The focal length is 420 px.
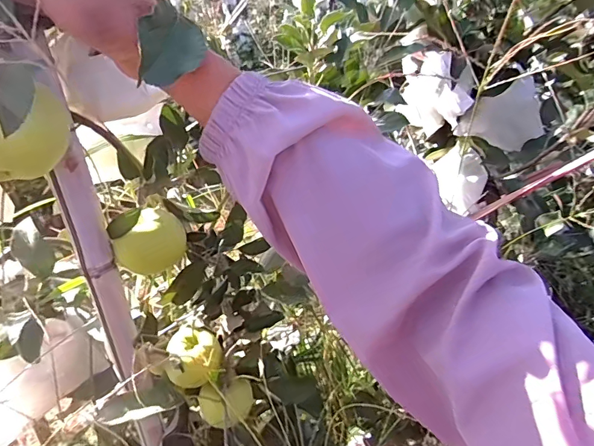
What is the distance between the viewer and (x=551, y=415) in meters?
0.195

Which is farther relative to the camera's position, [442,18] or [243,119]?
[442,18]

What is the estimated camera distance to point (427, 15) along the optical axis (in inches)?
26.72

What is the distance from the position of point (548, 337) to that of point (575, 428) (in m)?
0.041

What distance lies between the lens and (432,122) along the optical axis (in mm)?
773

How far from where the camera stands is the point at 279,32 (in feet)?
1.620

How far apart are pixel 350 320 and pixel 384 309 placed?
0.023 m

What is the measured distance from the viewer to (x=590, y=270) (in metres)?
1.110

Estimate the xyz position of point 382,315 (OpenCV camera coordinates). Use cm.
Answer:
(5.4, 5.7, 26.5)

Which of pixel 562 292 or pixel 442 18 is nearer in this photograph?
pixel 442 18

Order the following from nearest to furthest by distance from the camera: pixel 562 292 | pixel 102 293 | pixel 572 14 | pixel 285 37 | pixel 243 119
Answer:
1. pixel 243 119
2. pixel 102 293
3. pixel 285 37
4. pixel 572 14
5. pixel 562 292

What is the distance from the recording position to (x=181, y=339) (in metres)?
0.476

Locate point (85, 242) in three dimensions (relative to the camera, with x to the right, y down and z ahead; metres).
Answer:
(-0.182, 0.016, 0.377)

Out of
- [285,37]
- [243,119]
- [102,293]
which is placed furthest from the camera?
[285,37]

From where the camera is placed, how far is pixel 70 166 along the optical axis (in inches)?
13.55

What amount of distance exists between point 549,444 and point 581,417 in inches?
0.75

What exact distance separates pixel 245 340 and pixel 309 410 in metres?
0.114

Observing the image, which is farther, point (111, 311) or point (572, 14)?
point (572, 14)

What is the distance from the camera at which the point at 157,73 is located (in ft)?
0.753

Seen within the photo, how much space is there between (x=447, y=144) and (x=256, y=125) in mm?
572

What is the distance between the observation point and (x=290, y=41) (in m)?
0.500

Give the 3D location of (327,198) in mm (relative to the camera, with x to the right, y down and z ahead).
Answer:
(19, -16, 263)

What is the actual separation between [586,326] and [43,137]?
3.878 ft
